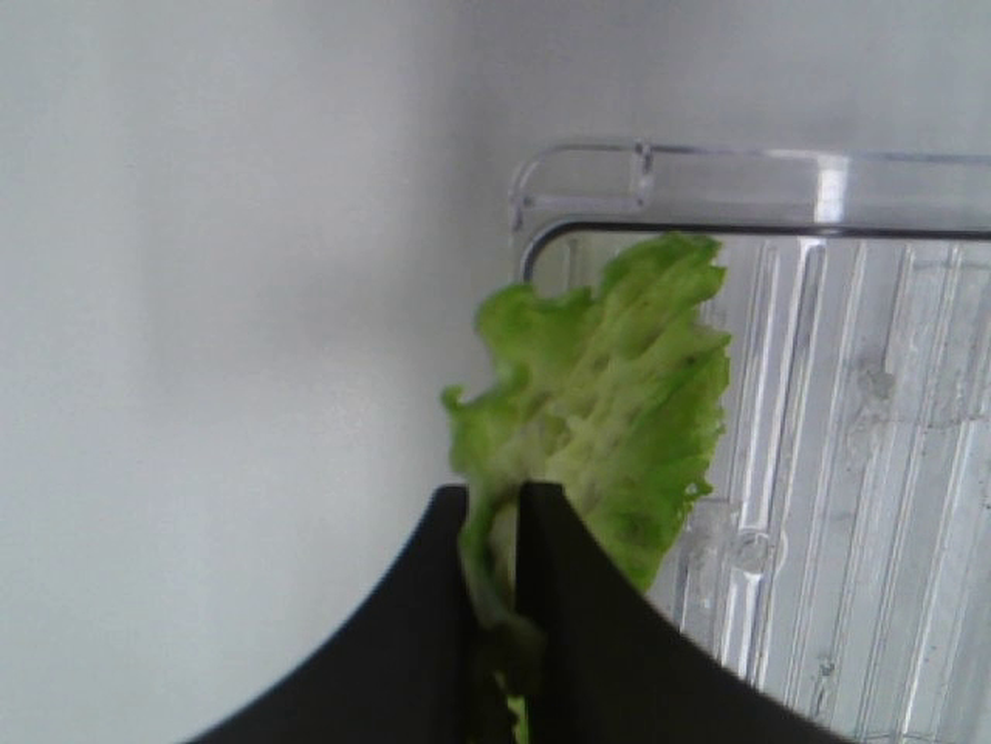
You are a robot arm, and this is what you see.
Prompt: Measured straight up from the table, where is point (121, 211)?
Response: 0.0 cm

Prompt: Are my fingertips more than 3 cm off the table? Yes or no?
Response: yes

